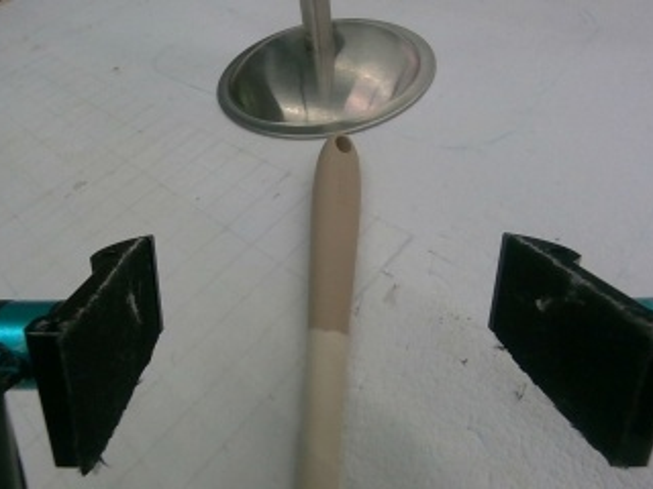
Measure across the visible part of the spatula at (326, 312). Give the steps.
Physical size ≈ 1.6 cm
Edge pixels: (309, 312), (350, 314)
Size in pixels = √((350 - 309)² + (314 - 312)²) = 41 px
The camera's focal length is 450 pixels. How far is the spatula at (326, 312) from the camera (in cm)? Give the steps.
Depth = focal length × physical size / size in pixels = 450 × 1.6 / 41 = 17.6 cm
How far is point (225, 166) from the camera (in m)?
0.258
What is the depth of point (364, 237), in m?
0.206
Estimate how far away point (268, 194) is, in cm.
23.6
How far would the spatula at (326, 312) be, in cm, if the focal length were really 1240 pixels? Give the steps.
Depth = focal length × physical size / size in pixels = 1240 × 1.6 / 41 = 48.4 cm
